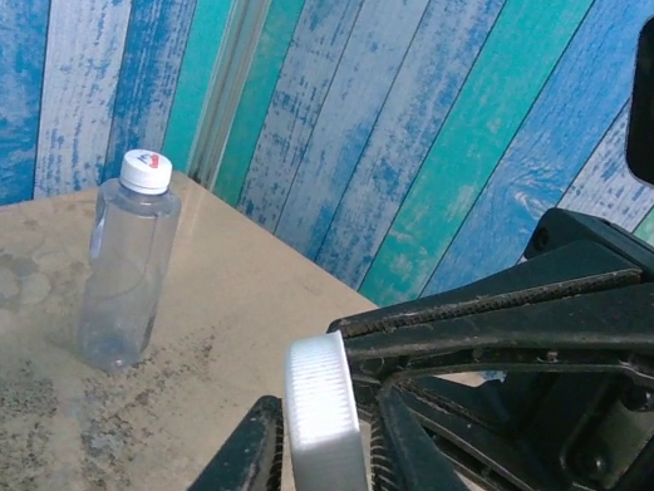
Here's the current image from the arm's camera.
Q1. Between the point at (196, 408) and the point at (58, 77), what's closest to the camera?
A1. the point at (196, 408)

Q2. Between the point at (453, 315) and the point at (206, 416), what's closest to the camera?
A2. the point at (453, 315)

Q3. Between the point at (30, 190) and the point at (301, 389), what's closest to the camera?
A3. the point at (301, 389)

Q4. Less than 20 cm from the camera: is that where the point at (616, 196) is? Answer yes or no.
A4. no

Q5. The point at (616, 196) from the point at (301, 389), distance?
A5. 55.2 cm

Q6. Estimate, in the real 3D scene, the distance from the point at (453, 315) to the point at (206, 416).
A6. 33.8 cm

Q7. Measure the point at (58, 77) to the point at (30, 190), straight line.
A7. 13.4 cm

